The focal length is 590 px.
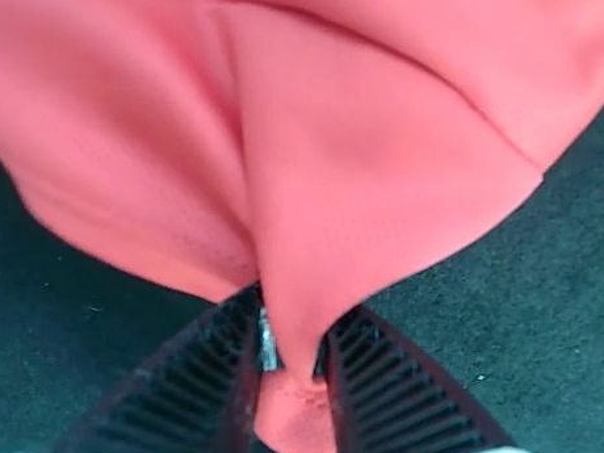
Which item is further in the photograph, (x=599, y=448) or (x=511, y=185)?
(x=599, y=448)

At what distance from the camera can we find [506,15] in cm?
13.1

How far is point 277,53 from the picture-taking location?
133 mm

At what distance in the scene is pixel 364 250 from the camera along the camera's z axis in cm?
13.3

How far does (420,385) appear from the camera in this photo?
0.328ft

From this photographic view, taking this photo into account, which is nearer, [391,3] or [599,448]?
[391,3]

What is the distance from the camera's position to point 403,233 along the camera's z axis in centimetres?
13.7

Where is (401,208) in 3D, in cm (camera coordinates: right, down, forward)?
(2.3, -0.4, 13.6)

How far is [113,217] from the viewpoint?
0.146 meters

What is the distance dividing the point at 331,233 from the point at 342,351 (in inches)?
1.12

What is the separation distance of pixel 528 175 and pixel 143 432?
0.105 metres

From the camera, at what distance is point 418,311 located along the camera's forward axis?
0.186 metres

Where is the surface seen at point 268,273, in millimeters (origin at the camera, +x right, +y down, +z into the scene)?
(-7, 10, 128)

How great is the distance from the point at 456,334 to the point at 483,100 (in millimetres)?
84

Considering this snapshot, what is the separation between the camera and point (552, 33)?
0.438 ft

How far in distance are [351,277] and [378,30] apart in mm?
56

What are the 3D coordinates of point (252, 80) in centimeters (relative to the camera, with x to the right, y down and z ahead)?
(-1.1, -3.3, 13.3)

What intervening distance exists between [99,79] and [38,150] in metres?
0.023

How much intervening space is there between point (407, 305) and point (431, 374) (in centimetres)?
8.5

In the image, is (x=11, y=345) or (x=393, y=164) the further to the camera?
(x=11, y=345)

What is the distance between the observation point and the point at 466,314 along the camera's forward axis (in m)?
0.185
